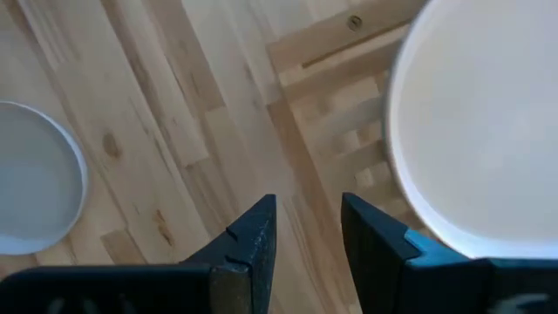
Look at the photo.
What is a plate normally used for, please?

Serving or holding food.

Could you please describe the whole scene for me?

A wooden surface made of joined strips is seen from above, with a pale round dish partly in view on the left and a larger pale round dish on the right. The larger one overlaps a slatted wooden piece. Two dark gripper fingers reach in from the bottom edge.

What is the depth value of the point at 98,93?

roughly 34.3 centimeters

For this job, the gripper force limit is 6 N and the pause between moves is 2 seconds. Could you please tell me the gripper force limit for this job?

The gripper force limit is 6 N.

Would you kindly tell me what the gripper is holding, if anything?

Nothing that can be seen.

